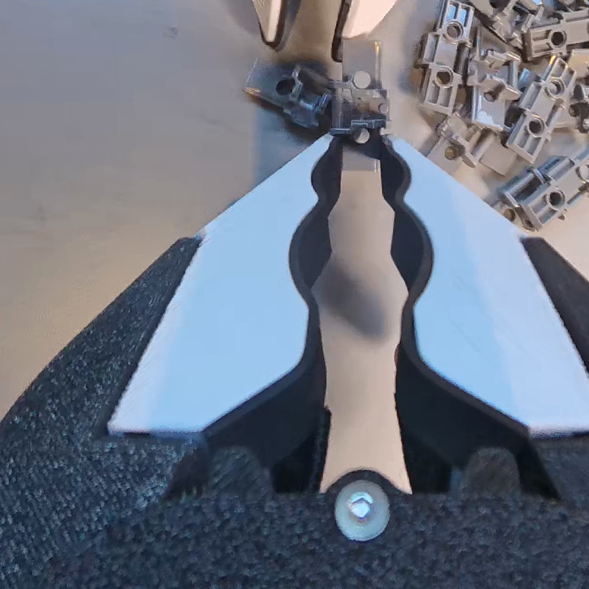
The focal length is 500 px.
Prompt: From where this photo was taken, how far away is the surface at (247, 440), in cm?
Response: 7.3 cm

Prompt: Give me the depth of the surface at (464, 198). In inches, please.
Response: 3.9 in

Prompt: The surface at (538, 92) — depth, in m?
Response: 0.142 m

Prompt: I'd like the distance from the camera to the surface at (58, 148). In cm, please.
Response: 14.2 cm

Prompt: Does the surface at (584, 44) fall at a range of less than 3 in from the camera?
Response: nope

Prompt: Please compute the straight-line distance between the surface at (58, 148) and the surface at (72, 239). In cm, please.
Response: 2.5 cm

